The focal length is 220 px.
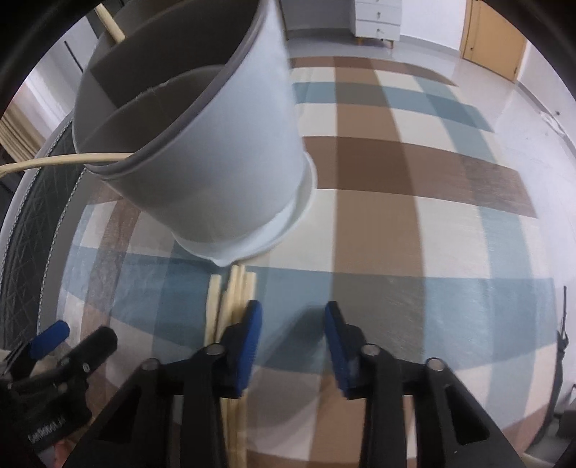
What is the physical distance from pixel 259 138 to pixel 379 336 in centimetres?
12.1

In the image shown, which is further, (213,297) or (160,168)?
(213,297)

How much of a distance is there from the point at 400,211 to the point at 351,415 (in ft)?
0.46

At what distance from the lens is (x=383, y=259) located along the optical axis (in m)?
0.14

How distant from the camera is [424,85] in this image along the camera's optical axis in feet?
0.70

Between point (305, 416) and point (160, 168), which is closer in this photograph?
point (160, 168)

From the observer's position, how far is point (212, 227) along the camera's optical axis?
0.10 meters

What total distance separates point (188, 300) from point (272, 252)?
71mm

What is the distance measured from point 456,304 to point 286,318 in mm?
115

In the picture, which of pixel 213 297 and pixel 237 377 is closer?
pixel 237 377

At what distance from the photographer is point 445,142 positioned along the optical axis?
0.17 meters

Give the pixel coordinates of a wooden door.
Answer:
[493, 39]

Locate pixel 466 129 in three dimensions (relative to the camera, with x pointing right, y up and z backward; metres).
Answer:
(0.206, 0.143, -0.174)

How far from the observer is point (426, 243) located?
13.5 cm

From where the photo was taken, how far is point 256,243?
0.439ft

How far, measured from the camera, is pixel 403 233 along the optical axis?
0.14 metres

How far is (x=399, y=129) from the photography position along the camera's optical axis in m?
0.18

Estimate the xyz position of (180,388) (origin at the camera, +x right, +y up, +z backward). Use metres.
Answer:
(-0.043, -0.052, -0.064)
